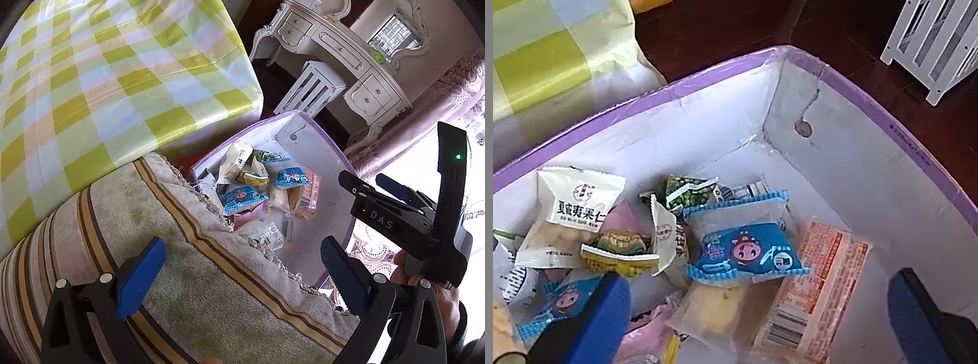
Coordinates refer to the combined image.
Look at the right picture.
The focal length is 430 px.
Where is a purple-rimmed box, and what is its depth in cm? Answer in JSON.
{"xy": [971, 225], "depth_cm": 26.6}
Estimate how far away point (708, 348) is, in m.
0.294
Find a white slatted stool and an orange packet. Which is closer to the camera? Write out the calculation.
White slatted stool: at (963, 2), depth ≈ 92.2 cm
Orange packet: at (811, 303), depth ≈ 27.6 cm
Comparison: 27.6 < 92.2
Answer: orange packet
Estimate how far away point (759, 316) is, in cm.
28.3
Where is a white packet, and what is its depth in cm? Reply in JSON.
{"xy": [571, 217], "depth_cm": 26.5}
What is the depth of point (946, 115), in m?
1.163
